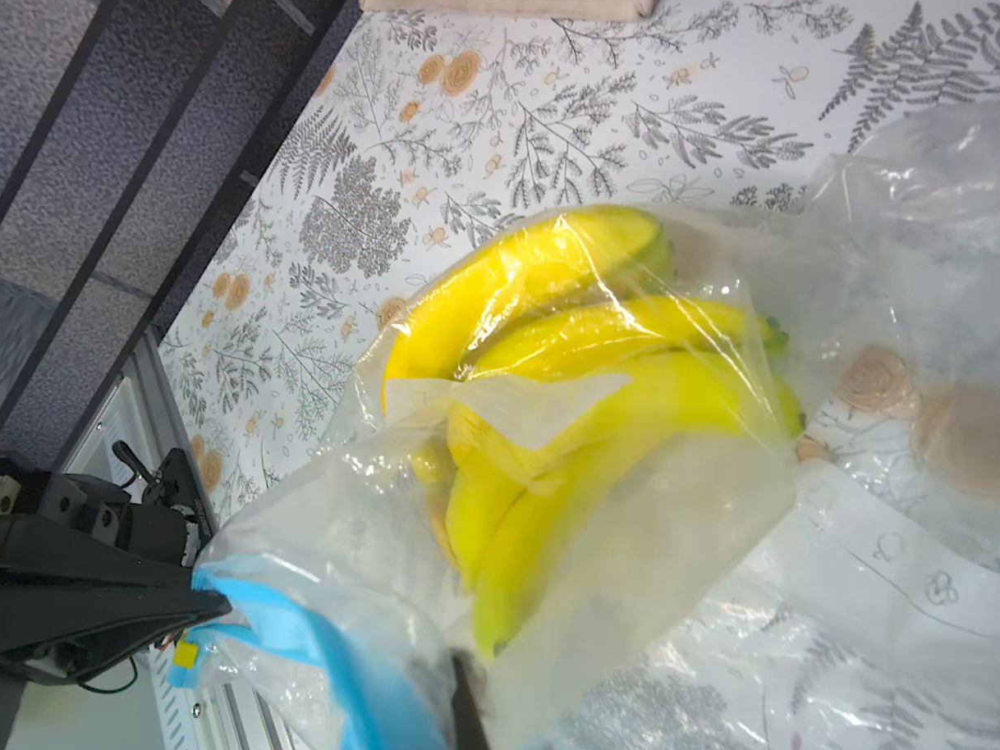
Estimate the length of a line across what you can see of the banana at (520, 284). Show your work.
True size ≈ 13.3 cm
Opposite edges: (391, 350), (653, 217)
Size in pixels = √((653 − 391)² + (350 − 217)²) = 294 px
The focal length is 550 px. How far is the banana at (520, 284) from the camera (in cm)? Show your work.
Distance from the camera = focal length × true size ÷ size in pixels = 550 × 13.3 ÷ 294 = 24.9 cm
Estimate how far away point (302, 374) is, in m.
0.476
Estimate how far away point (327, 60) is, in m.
0.643
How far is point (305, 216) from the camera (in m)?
0.548
